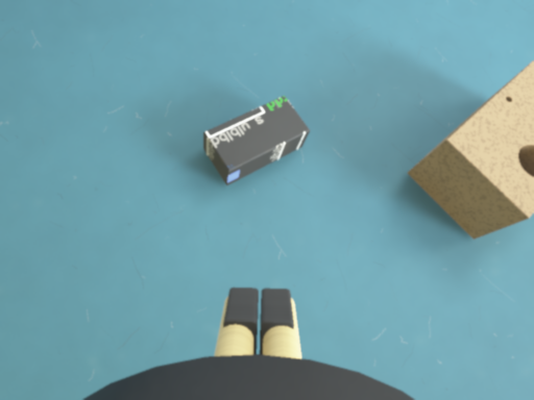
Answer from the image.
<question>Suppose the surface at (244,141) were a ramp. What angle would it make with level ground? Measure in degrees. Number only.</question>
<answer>0</answer>
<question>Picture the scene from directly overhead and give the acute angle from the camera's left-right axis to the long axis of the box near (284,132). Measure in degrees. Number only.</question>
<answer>33</answer>
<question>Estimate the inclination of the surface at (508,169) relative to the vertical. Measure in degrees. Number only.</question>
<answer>90</answer>
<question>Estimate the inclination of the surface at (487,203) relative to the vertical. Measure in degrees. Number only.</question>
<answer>0</answer>
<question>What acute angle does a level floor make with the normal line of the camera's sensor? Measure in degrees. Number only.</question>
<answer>67</answer>
